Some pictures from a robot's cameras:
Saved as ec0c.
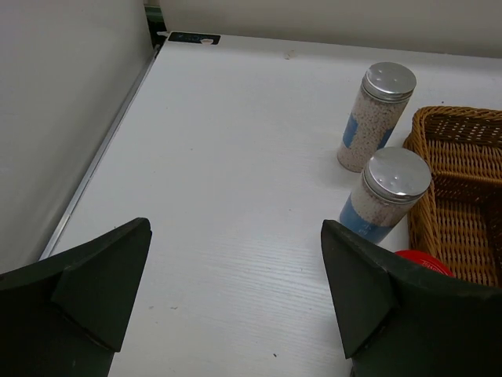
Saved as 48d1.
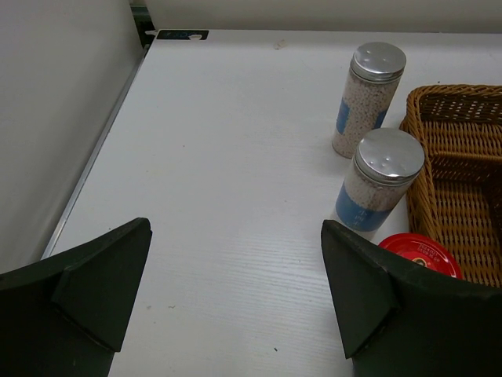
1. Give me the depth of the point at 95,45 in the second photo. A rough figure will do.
About 539 millimetres
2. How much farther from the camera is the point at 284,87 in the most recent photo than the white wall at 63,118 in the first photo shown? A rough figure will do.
78 millimetres
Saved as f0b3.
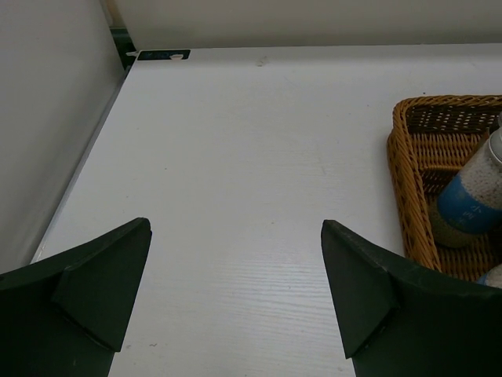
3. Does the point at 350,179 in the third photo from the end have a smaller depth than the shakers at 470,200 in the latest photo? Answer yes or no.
No
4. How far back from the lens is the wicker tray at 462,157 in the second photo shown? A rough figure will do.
About 368 millimetres
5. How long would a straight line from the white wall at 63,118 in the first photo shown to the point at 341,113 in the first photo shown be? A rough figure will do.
About 444 millimetres
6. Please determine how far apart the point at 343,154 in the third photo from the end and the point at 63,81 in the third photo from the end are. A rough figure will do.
About 428 millimetres
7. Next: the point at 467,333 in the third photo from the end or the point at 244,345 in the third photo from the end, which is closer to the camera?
The point at 467,333 in the third photo from the end
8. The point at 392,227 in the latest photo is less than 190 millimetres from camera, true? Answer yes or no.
No
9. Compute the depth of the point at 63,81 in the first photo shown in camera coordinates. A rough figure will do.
About 452 millimetres
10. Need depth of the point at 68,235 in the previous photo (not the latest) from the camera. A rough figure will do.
About 420 millimetres
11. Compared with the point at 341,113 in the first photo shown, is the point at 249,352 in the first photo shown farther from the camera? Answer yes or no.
No
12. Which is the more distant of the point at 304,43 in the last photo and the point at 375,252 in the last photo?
The point at 304,43 in the last photo
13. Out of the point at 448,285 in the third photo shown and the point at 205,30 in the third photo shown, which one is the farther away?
The point at 205,30 in the third photo shown
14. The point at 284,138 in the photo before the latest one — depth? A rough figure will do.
About 479 millimetres
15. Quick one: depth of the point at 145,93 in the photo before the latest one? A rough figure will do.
About 560 millimetres
